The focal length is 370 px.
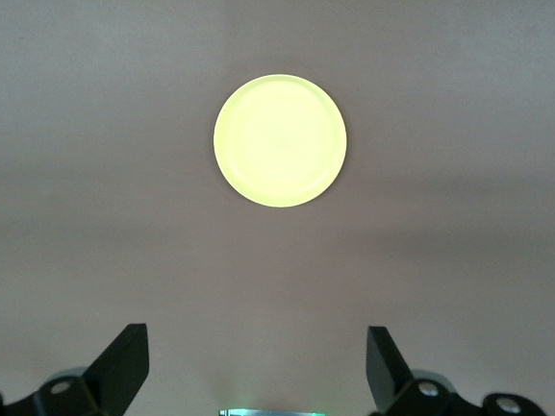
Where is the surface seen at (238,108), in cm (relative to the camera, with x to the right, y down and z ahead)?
(-5.4, -13.8, 51.4)

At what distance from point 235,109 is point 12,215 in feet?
1.29

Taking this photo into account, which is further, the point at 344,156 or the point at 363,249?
the point at 363,249

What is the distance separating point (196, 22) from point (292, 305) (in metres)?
0.44

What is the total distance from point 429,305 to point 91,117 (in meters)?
0.59

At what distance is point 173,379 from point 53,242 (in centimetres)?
31.4

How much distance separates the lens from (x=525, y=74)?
486 mm

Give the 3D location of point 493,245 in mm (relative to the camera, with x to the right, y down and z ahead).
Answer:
(333, 58, 562)

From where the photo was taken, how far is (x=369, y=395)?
662 millimetres

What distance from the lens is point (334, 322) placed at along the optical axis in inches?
24.35

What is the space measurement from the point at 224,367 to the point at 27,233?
1.283 ft

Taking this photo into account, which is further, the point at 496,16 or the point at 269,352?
the point at 269,352

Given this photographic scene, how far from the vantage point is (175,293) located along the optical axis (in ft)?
2.02

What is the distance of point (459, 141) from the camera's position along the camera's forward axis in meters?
0.52

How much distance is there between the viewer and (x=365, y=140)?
0.53 m

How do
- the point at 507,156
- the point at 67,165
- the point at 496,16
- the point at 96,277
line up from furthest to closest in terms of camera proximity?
the point at 96,277 > the point at 67,165 > the point at 507,156 > the point at 496,16

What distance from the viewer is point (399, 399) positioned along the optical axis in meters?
0.10

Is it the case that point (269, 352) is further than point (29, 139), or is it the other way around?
point (269, 352)

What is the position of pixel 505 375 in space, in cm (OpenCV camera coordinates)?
(39.3, 28.9, 63.2)

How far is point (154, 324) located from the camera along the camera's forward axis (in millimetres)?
636

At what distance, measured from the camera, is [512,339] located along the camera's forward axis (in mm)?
610

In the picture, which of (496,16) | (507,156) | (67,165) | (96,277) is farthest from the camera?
(96,277)

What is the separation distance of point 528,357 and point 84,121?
0.80 metres
